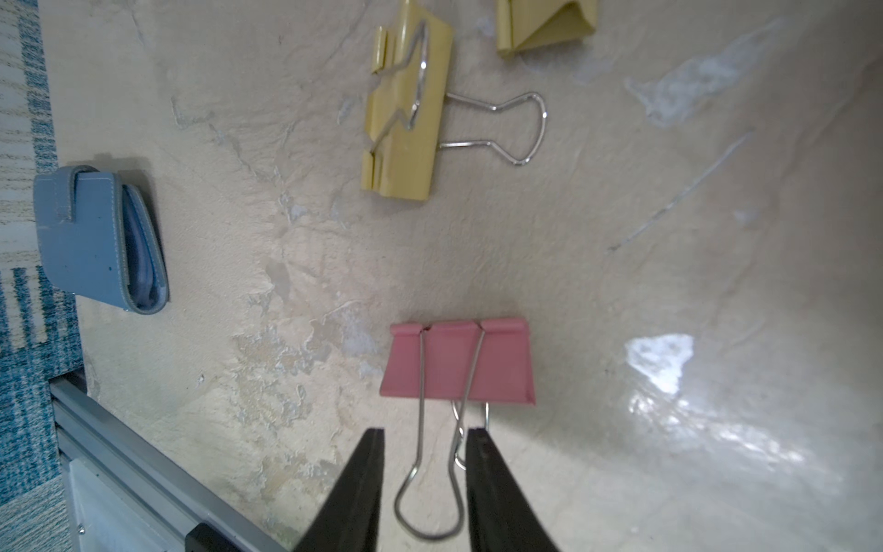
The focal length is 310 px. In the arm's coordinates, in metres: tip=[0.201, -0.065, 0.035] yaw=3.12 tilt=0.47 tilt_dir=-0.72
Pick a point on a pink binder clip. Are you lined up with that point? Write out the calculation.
Pink binder clip: pixel (464, 359)
Where the gripper would land: (453, 393)
Offset right in the image: about 0.007 m
Offset up in the image: about 0.020 m
Image right, in the arm's axes = (cos(yaw), sin(yaw)) = (cos(3.12), sin(3.12)) = (-1.000, 0.022)
Image up, in the arm's axes = (-sin(yaw), cos(yaw)) = (-0.022, -1.000)
Move = offset right * image right + offset up * image up = 0.007 * (-1.000, 0.022) + 0.020 * (-0.022, -1.000) = (-0.007, -0.020) m
New position = tip + move = (0.201, -0.065) + (-0.007, -0.020) = (0.194, -0.085) m
Distance to move = sqrt((-0.007)^2 + (-0.020)^2) = 0.021 m
Lined up (within 0.02 m)? 0.021 >= 0.02, so no
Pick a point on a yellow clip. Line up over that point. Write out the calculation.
Yellow clip: pixel (535, 24)
Where the gripper would land: (453, 393)
Offset right in the image: about 0.025 m
Offset up in the image: about 0.112 m
Image right, in the arm's axes = (cos(yaw), sin(yaw)) = (cos(3.12), sin(3.12)) = (-1.000, 0.022)
Image up, in the arm's axes = (-sin(yaw), cos(yaw)) = (-0.022, -1.000)
Move = offset right * image right + offset up * image up = 0.025 * (-1.000, 0.022) + 0.112 * (-0.022, -1.000) = (-0.027, -0.111) m
New position = tip + move = (0.201, -0.065) + (-0.027, -0.111) = (0.174, -0.176) m
Distance to move = sqrt((-0.027)^2 + (-0.111)^2) = 0.114 m
Lined up already (within 0.02 m)? 0.114 >= 0.02, so no
